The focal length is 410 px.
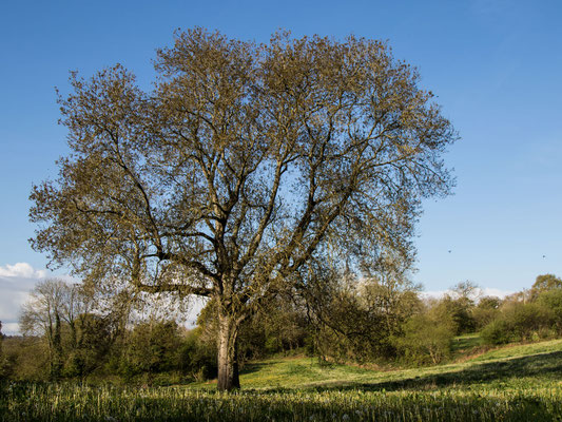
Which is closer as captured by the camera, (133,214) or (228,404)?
(228,404)

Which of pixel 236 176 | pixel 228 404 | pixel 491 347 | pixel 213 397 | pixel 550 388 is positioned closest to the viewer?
pixel 228 404

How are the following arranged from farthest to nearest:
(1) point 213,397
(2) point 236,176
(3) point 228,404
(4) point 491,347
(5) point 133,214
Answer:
(4) point 491,347
(2) point 236,176
(5) point 133,214
(1) point 213,397
(3) point 228,404

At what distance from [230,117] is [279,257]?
20.3 feet

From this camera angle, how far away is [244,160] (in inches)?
641

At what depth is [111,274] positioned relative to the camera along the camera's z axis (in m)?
14.1

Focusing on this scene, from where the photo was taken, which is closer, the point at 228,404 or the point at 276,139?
the point at 228,404

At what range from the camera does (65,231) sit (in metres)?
14.0

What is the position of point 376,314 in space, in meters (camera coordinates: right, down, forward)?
(3.76, 4.07, 16.25)

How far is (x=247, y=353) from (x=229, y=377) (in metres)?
5.46

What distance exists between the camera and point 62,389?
8.64m

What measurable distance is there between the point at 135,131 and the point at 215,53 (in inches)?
180

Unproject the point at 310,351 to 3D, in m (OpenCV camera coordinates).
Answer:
(1.25, 5.98, 17.56)

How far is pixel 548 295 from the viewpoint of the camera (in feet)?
177

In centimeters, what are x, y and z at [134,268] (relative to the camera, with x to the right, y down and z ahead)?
(-501, 196, 1402)

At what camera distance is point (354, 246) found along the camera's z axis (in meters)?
15.6

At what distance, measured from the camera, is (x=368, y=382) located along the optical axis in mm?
25424

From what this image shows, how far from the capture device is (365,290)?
16309mm

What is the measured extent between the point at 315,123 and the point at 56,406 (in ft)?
41.6

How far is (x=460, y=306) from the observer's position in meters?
66.6

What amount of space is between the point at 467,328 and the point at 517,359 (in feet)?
121

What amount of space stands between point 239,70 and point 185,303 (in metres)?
9.32

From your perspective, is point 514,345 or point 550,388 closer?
point 550,388
